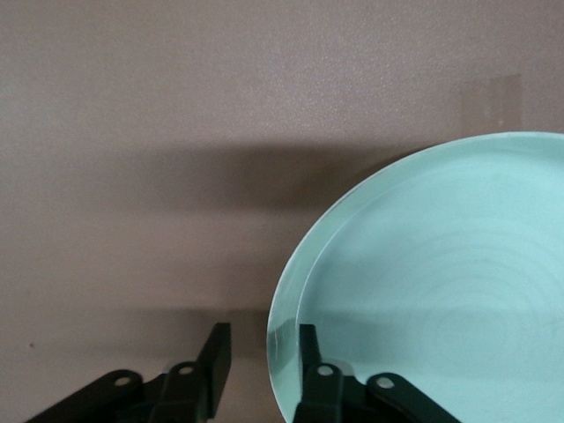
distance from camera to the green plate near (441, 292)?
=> 157 millimetres
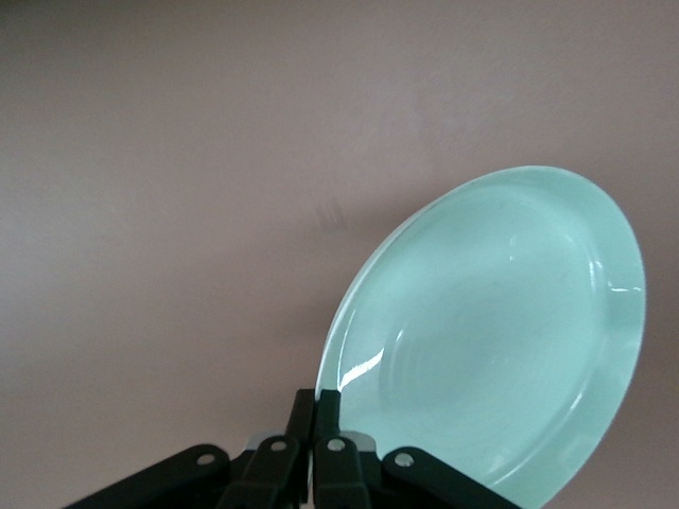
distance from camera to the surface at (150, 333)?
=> 419 millimetres
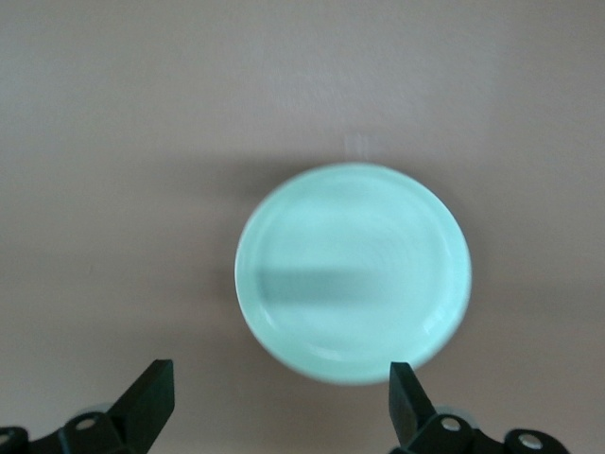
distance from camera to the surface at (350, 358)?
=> 329 millimetres
